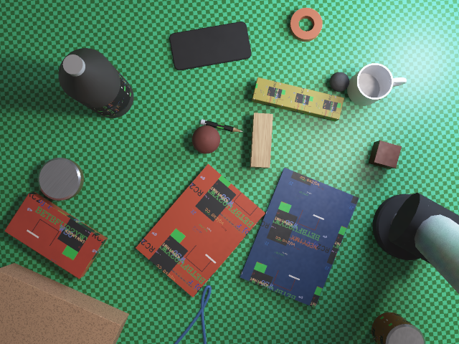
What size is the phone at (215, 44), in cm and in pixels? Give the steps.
True size: about 15.8 cm
Endpoints: (172, 52), (248, 39)
Size in the image = sqrt((248 - 172)^2 + (52 - 39)^2) = 77 px
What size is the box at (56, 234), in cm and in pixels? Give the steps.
True size: about 17.7 cm
Endpoints: (18, 210), (94, 259)
Size in the image = sqrt((94 - 18)^2 + (259 - 210)^2) = 90 px
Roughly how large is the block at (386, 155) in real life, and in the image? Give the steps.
True size: about 5.5 cm
Endpoints: (371, 151), (398, 158)
Size in the image = sqrt((398 - 371)^2 + (158 - 151)^2) = 28 px
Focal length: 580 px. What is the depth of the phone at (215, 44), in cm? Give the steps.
Depth = focal length * true size / size in the image = 580 * 15.8 / 77 = 119.0 cm
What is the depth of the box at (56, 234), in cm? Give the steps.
Depth = focal length * true size / size in the image = 580 * 17.7 / 90 = 114.1 cm
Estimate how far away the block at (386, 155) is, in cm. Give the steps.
Depth = focal length * true size / size in the image = 580 * 5.5 / 28 = 113.9 cm
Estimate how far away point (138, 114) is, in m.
1.18
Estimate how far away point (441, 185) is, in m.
1.18
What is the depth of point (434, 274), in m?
1.18
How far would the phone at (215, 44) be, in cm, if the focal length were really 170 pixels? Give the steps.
Depth = focal length * true size / size in the image = 170 * 15.8 / 77 = 34.9 cm
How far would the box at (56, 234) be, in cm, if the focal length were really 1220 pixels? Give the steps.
Depth = focal length * true size / size in the image = 1220 * 17.7 / 90 = 239.9 cm
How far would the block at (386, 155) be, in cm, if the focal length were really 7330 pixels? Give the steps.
Depth = focal length * true size / size in the image = 7330 * 5.5 / 28 = 1439.8 cm
